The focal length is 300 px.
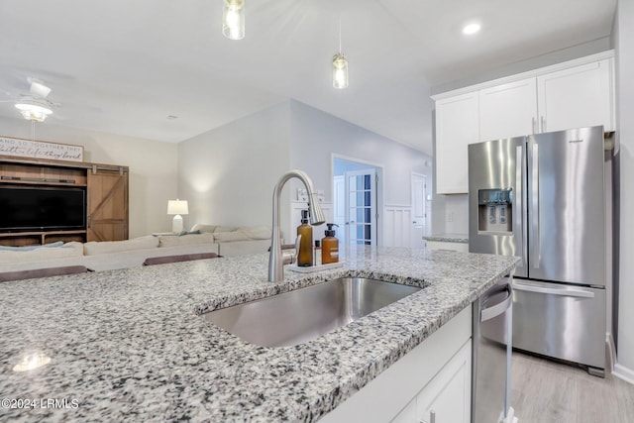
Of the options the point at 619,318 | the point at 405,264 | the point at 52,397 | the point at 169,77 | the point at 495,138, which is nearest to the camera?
the point at 52,397

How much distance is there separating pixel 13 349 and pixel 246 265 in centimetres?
81

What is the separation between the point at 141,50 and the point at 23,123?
3.71 metres

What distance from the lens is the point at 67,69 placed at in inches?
127

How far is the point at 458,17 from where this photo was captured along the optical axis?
7.59ft

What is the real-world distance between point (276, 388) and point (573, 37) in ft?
11.6

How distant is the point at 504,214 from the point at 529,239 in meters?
0.30

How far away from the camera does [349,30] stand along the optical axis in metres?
2.52

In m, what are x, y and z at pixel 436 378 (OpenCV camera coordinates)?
(0.30, 0.43, 0.77)

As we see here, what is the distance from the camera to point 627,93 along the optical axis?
2072mm

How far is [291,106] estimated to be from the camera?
4.02 m

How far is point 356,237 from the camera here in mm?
5984

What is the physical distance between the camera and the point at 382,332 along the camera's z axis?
596 mm

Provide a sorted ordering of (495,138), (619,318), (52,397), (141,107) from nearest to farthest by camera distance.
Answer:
1. (52,397)
2. (619,318)
3. (495,138)
4. (141,107)

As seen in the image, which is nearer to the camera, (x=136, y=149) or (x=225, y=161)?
(x=225, y=161)

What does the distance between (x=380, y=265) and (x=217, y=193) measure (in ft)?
14.9

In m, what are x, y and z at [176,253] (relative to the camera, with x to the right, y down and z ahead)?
(-1.38, 0.41, 2.99)

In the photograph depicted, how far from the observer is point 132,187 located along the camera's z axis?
6.03m

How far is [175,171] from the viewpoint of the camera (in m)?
6.58

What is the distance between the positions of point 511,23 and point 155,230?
6495mm

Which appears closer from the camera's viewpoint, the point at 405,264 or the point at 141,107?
the point at 405,264

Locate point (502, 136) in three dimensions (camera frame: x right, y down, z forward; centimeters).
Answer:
(167, -68, 274)

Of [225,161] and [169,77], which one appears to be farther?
[225,161]
